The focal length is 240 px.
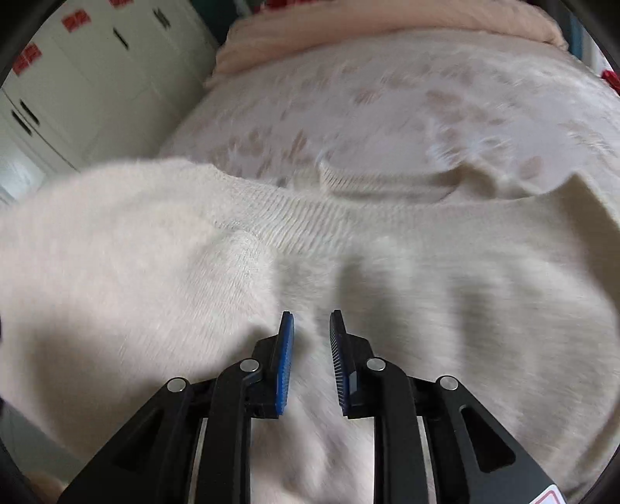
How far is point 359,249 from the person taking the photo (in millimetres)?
168

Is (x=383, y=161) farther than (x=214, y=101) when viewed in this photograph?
No

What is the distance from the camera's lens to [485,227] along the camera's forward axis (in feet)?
0.49

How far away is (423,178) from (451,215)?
0.158 ft

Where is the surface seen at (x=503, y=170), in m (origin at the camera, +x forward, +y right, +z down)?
(0.170, 0.192, -0.091)

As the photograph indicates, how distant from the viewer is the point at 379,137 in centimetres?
24.5

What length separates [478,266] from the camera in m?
0.14

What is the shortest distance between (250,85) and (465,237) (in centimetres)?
68.8

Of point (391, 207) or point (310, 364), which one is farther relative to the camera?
point (391, 207)

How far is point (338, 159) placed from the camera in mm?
250

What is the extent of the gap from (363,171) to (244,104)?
424 millimetres

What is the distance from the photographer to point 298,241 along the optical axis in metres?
0.18

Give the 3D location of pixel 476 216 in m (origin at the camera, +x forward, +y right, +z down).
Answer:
(0.157, 0.133, -0.036)

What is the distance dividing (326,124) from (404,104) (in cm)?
11.6

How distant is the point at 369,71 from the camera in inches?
13.87

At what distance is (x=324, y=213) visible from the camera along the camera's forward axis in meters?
0.20

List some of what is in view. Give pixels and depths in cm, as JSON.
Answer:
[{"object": "cream sweater", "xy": [348, 248], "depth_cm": 17.1}]

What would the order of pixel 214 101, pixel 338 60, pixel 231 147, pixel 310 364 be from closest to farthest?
pixel 310 364, pixel 231 147, pixel 338 60, pixel 214 101
